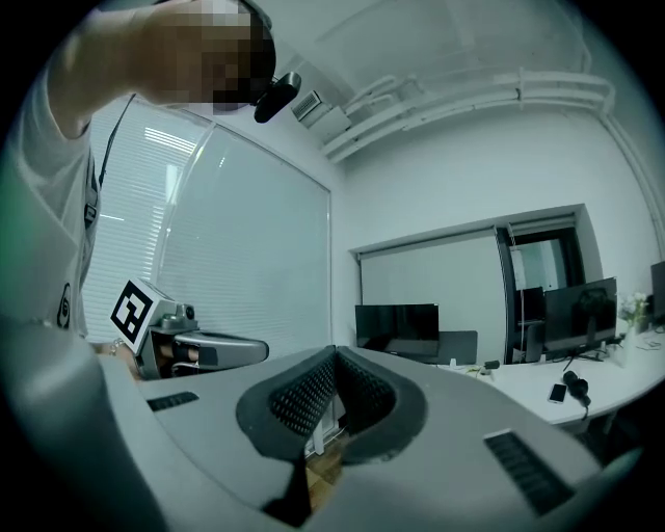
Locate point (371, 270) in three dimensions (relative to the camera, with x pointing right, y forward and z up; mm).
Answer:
(399, 1683, -21)

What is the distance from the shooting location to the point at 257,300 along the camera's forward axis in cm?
92.8

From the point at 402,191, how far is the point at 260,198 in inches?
50.55

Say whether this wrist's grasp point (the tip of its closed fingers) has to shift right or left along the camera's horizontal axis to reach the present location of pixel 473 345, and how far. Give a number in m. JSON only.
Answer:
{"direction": "right", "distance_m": 0.986}

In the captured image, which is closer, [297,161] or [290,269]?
[290,269]

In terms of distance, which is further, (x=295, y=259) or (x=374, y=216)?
(x=374, y=216)

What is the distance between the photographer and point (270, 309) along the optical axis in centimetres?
99.2

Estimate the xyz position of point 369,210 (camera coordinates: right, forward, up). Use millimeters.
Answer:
(369, 1601, 623)

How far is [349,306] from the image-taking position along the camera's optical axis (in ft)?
5.270

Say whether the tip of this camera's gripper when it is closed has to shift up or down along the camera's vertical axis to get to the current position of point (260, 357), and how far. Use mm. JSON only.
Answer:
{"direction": "down", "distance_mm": 40}

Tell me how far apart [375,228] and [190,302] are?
5.150 feet

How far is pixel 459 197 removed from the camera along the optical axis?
3.451 ft

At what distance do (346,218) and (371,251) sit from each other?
481mm

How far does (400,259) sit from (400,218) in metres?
0.392

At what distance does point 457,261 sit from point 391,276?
2.074ft

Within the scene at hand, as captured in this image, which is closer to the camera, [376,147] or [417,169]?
[417,169]

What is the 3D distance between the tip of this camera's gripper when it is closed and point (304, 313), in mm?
1168

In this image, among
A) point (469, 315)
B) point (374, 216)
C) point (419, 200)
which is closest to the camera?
point (469, 315)

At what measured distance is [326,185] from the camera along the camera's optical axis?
1.558 meters

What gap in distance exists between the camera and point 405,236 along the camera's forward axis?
1339 mm

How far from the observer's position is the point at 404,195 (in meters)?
1.373

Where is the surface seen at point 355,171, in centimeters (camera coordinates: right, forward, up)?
(26.7, 179.7, 122.4)

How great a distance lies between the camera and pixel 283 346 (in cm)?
101.9

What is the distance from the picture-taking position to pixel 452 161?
1092mm

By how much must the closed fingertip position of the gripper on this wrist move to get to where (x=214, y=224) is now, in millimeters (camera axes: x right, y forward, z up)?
(-687, 659, 307)

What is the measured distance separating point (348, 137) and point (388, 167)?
53.6 cm

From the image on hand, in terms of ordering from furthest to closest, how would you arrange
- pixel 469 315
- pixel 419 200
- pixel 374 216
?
pixel 374 216 > pixel 419 200 > pixel 469 315
